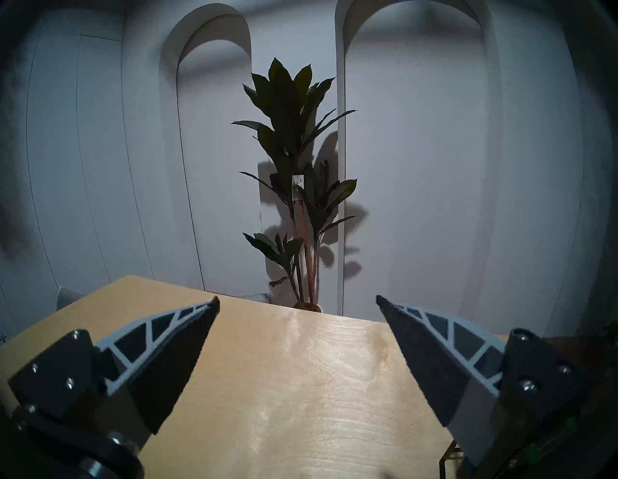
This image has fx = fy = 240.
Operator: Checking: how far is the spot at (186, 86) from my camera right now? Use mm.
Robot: 1623mm.
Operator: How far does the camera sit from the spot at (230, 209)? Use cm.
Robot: 179.5cm.
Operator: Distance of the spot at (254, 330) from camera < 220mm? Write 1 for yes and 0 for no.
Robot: 0
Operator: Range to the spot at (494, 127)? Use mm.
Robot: 1008mm.
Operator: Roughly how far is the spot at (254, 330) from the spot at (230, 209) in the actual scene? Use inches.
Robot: 56.5in.
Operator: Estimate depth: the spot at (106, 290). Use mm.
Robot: 674mm.
